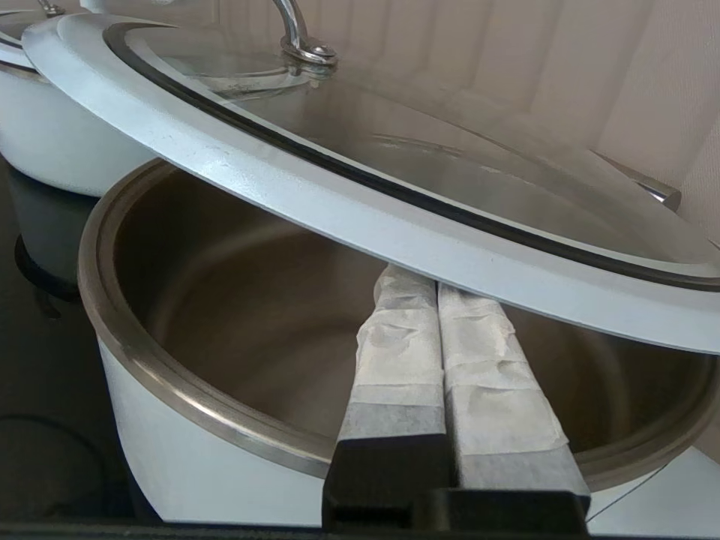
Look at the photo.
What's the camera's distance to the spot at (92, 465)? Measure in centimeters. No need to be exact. 25
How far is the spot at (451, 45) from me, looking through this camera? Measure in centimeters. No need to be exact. 52
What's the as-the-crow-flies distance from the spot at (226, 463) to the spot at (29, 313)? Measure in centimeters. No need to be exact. 26
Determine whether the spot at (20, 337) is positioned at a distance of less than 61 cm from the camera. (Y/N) Y
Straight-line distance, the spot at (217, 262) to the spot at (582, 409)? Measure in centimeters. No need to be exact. 26
